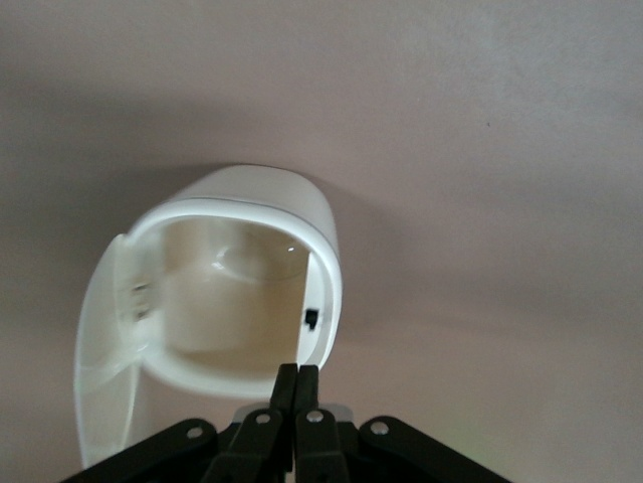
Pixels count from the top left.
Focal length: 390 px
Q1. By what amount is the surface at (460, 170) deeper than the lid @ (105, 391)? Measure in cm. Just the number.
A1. 11

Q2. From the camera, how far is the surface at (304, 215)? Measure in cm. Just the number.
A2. 23

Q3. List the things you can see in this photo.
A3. White container with an open lid, black gripper, plain surface

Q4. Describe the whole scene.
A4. A rounded white container with its lid swung open to the left sits against a plain pinkish-beige surface. Its inside looks empty and pale. The dark fingers of a gripper reach in from the bottom edge, with their tips together near the container's rim.

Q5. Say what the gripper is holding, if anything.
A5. Nothing; its fingertips are closed together

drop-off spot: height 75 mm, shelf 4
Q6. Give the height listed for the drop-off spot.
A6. 75 mm

